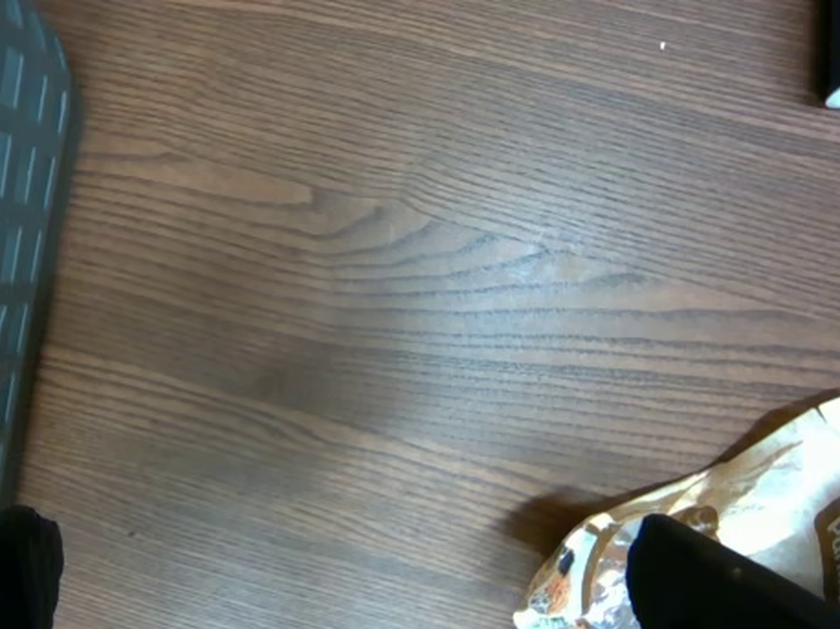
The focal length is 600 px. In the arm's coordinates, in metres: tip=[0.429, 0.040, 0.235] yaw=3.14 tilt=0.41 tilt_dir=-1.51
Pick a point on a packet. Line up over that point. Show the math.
Packet: at (793, 503)
Where the gripper would land: (346, 371)
Gap right in the image: about 0.246 m
Gap up in the image: about -0.070 m
Image right, in the arm's axes = (cos(yaw), sin(yaw)) = (cos(3.14), sin(3.14)) = (-1.000, 0.002)
Image up, in the arm's axes = (-sin(yaw), cos(yaw)) = (-0.002, -1.000)
Move = gap right * image right + gap up * image up = 0.246 * (-1.000, 0.002) + (-0.070) * (-0.002, -1.000) = (-0.246, 0.070) m
Goal = tip + move = (0.429, 0.040) + (-0.246, 0.070) = (0.183, 0.110) m
Length of the move = sqrt((-0.246)^2 + 0.070^2) = 0.256 m
Lined up before the move (within 0.02 m)? 0.256 >= 0.02, so no
